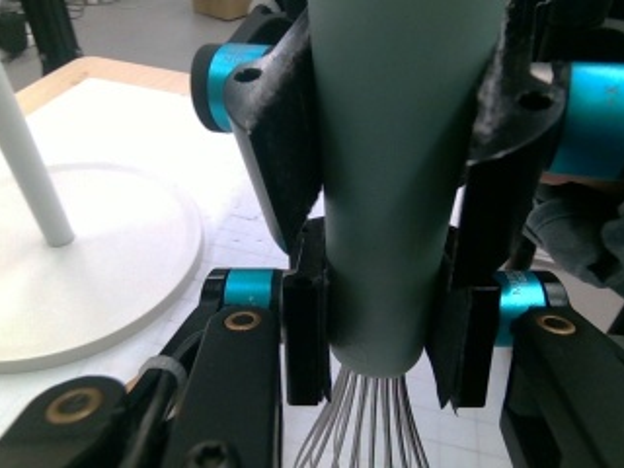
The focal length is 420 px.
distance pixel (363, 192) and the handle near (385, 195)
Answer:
Best guess: 0.4 centimeters.
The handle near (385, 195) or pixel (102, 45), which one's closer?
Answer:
The handle near (385, 195), I think.
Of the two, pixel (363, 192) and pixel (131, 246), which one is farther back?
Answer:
It's pixel (131, 246).
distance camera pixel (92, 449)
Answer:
Approximately 5.1 centimeters.
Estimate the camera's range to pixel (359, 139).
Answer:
Estimated at 6.3 centimeters.
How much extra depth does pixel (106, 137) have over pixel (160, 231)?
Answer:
Looks like 10.9 centimeters.
